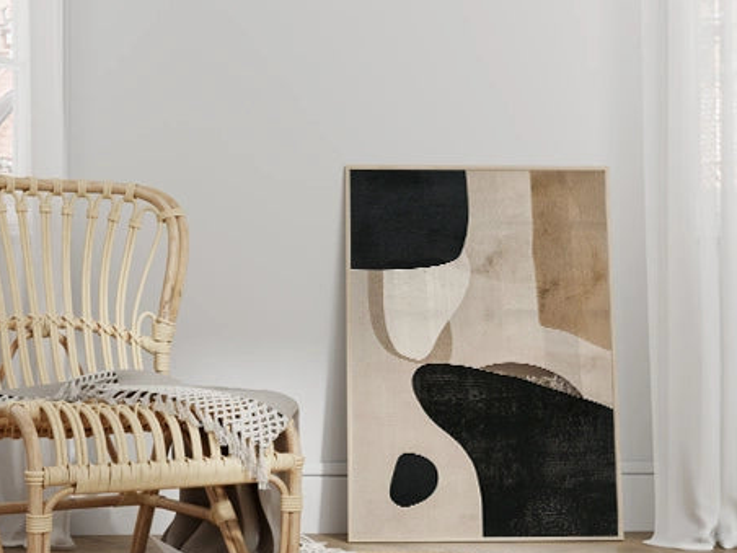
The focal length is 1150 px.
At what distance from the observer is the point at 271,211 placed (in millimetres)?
2836

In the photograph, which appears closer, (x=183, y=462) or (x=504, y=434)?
(x=183, y=462)

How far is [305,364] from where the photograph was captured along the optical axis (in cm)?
283

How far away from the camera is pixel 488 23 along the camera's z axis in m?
2.89

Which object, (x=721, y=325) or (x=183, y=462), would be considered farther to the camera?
(x=721, y=325)

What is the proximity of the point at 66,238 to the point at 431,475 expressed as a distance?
1006 millimetres

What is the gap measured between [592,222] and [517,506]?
2.38ft

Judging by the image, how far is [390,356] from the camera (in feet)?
9.15

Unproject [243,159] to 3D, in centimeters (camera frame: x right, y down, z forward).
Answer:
(-31, -29, 283)

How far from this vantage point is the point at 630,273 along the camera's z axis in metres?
2.89

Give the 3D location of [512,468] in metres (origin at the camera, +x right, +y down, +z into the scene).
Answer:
(0.34, 0.46, 2.73)

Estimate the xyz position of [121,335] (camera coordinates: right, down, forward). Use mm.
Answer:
(-529, 126, 2452)

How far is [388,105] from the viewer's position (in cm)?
287

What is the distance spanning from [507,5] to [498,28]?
0.06 m

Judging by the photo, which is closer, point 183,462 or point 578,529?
point 183,462

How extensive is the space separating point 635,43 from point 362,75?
684 mm

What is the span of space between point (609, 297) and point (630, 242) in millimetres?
166

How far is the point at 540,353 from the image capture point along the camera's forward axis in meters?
2.80

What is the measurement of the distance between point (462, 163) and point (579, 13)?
47 centimetres

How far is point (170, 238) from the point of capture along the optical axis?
2498 millimetres

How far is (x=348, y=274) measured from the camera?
9.23 ft
